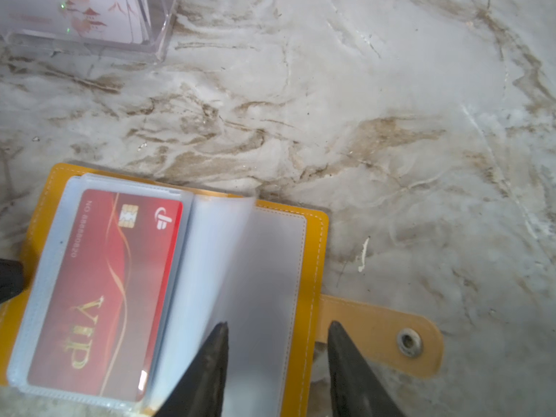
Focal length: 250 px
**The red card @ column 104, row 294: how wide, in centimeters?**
5.3

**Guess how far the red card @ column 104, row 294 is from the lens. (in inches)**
4.6

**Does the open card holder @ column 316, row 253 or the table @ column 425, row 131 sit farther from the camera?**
table

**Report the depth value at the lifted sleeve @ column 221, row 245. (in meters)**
0.123

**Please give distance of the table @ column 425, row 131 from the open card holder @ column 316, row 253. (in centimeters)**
10.4

